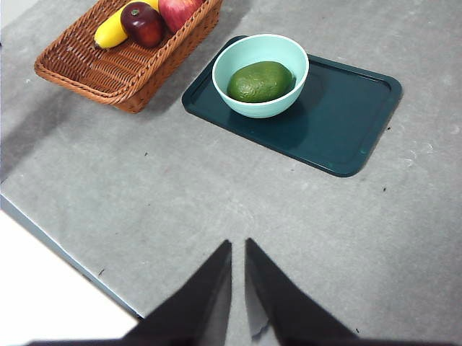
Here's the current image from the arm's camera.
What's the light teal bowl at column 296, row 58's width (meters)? 0.117 m
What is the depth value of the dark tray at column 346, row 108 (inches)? 16.5 in
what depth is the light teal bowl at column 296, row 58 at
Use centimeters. 41.0 cm
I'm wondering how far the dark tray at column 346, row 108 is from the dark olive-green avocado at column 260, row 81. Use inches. 4.7 in
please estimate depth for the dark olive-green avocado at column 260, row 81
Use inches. 15.7 in
